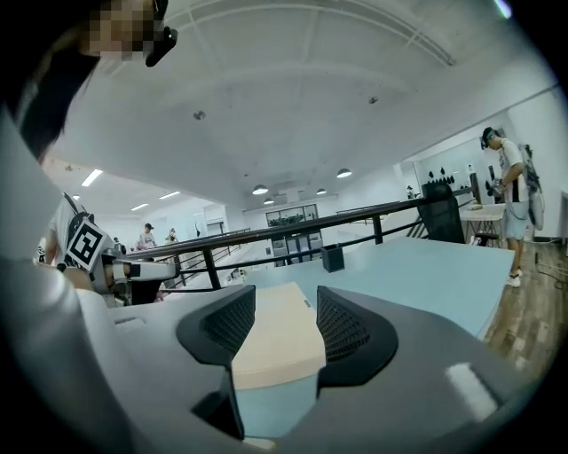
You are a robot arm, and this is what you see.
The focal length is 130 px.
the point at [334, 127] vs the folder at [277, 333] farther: The point at [334, 127]
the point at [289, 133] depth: 3.26m
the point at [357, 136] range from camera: 3.55m
